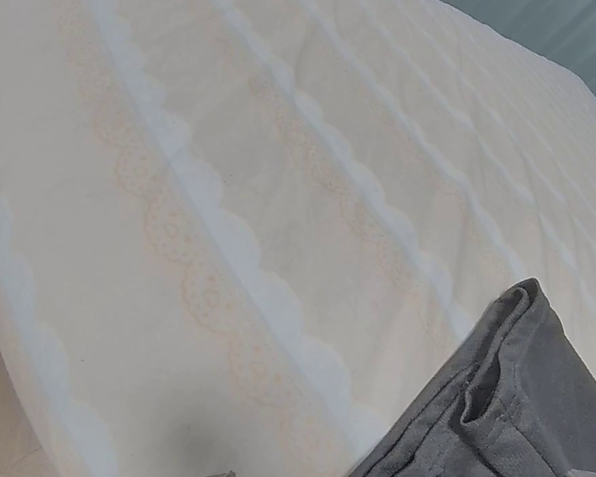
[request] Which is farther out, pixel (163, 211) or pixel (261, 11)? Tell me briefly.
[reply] Pixel (261, 11) lies farther out.
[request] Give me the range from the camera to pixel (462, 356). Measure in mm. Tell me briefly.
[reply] About 144 millimeters.
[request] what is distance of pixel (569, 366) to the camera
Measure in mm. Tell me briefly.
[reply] Approximately 148 millimeters.
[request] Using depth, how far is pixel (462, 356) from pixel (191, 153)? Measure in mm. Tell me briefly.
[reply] About 149 millimeters apart.
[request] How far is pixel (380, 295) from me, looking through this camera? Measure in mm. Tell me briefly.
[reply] That's 148 millimeters.
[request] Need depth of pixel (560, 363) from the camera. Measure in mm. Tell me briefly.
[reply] It's 147 millimeters away.
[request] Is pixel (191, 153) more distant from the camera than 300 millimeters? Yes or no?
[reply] no
